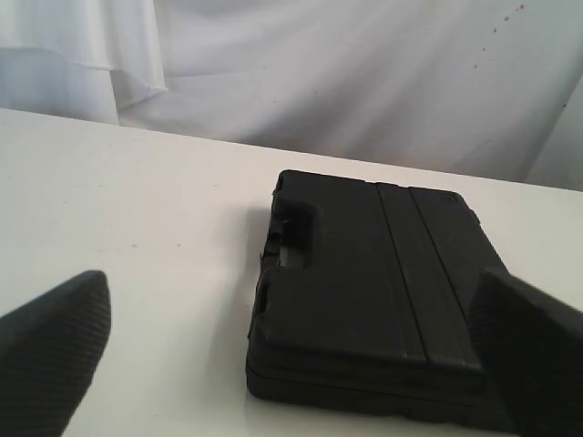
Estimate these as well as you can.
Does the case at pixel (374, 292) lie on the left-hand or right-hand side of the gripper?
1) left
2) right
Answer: 2) right
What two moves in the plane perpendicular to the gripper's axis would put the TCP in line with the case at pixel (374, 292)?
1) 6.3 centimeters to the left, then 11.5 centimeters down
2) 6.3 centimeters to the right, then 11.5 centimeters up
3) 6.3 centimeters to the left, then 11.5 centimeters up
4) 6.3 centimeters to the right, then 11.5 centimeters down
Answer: 4) 6.3 centimeters to the right, then 11.5 centimeters down
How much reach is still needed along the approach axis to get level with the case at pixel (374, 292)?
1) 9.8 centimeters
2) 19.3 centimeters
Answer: 2) 19.3 centimeters
